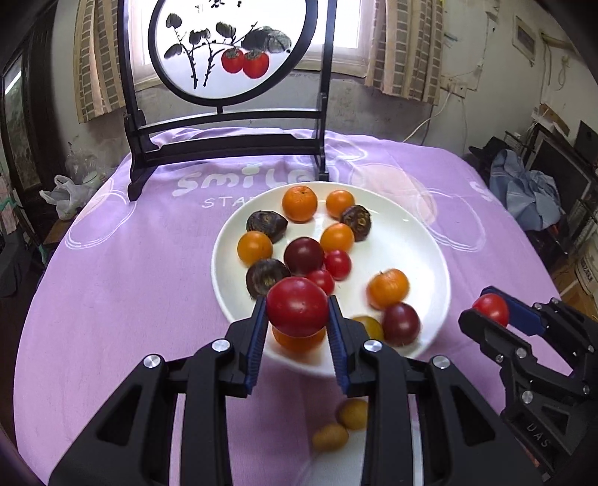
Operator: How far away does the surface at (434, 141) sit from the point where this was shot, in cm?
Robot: Around 94 cm
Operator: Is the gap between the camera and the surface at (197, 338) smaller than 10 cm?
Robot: No
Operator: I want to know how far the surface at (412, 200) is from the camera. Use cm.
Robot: Around 34 cm
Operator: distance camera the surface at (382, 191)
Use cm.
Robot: Around 35 cm
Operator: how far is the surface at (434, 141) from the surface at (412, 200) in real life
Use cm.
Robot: Around 92 cm
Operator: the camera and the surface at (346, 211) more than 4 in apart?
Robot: Yes
